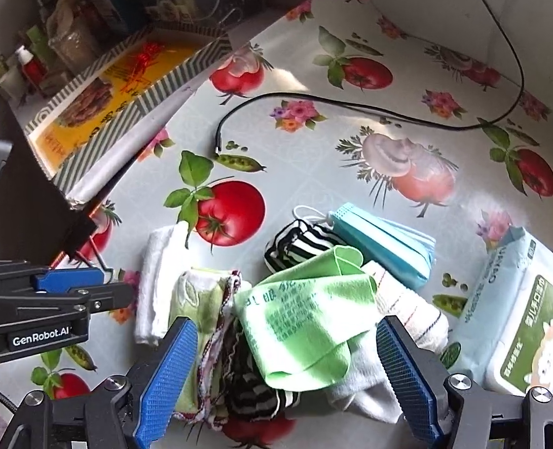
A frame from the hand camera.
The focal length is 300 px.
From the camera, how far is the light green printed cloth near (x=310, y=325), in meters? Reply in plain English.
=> Relative to the camera, the light green printed cloth near (x=310, y=325) sits at a depth of 0.152 m.
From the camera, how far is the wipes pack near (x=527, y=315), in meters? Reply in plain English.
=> Relative to the camera, the wipes pack near (x=527, y=315) sits at a depth of 0.139 m.
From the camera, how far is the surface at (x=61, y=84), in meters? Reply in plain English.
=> Relative to the camera, the surface at (x=61, y=84) sits at a depth of 0.456 m.
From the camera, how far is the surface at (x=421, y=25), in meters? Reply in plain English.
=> Relative to the camera, the surface at (x=421, y=25) sits at a depth of 0.352 m.
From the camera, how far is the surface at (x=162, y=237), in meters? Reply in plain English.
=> Relative to the camera, the surface at (x=162, y=237) sits at a depth of 0.247 m.
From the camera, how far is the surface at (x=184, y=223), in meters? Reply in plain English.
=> Relative to the camera, the surface at (x=184, y=223) sits at a depth of 0.246 m.
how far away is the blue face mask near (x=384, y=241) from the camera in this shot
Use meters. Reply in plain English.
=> Seen from the camera, the blue face mask near (x=384, y=241) lies at a depth of 0.206 m.
